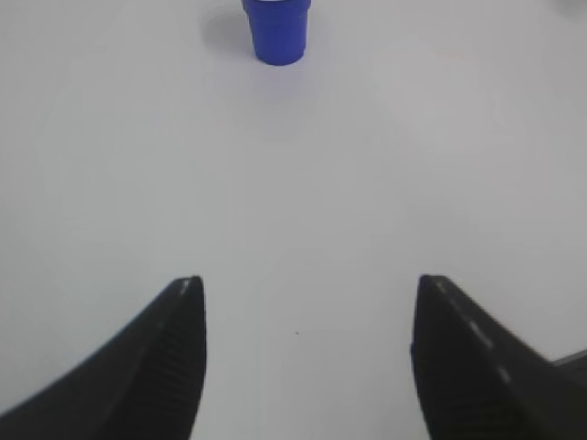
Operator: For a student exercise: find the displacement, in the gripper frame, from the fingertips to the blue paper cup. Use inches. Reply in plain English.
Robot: 1 inch to the left, 1 inch up and 15 inches forward in the hand's frame.
